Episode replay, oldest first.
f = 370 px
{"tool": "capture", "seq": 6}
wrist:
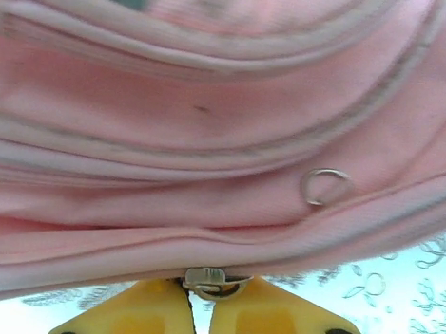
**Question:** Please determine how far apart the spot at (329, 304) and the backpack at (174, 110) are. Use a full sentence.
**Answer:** The actual distance between the spot at (329, 304) and the backpack at (174, 110) is close to 11.4 centimetres.

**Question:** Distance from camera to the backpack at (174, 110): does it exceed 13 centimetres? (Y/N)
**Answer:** N

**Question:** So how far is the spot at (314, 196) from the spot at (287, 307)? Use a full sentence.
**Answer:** From the spot at (314, 196) to the spot at (287, 307) it is 2.3 centimetres.

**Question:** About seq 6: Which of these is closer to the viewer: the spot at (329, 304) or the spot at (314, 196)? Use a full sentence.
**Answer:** Of the spot at (314, 196) and the spot at (329, 304), the one nearer the lens is the spot at (314, 196).

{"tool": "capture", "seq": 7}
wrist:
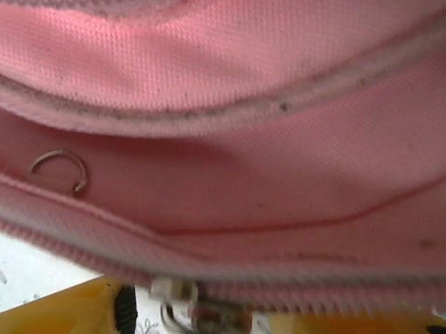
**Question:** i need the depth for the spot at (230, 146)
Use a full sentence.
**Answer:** The z-distance from the camera to the spot at (230, 146) is 10.0 centimetres.

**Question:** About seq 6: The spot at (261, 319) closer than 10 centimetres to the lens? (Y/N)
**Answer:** Y

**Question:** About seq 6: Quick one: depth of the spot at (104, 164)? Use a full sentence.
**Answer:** From where the picture was taken, the spot at (104, 164) is about 6.7 centimetres away.

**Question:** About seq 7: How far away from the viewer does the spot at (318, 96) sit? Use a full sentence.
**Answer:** The distance from the camera to the spot at (318, 96) is 9.5 centimetres.

